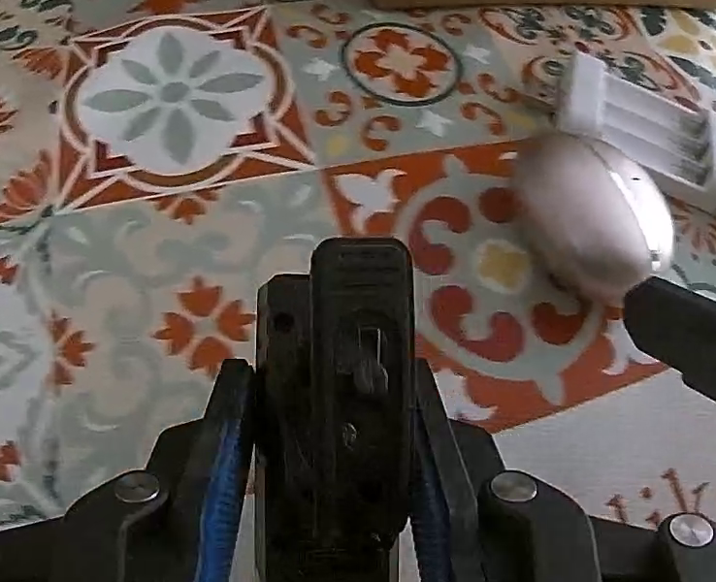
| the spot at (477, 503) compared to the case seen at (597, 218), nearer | The spot at (477, 503) |
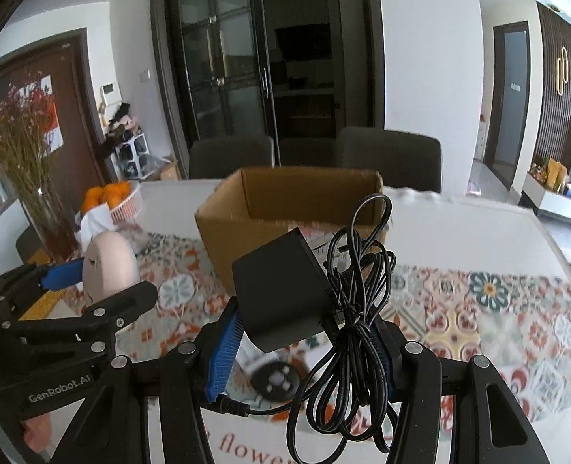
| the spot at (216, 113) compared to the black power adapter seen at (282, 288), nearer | The black power adapter seen at (282, 288) |
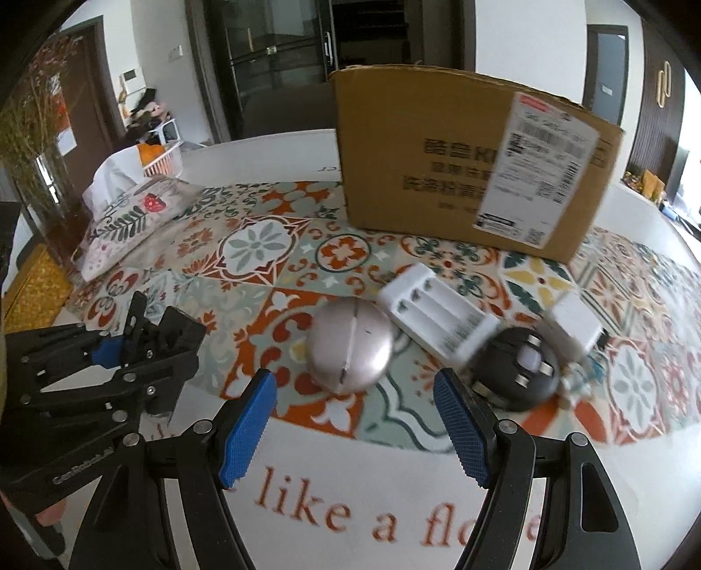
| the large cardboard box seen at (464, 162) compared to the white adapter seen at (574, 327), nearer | The white adapter |
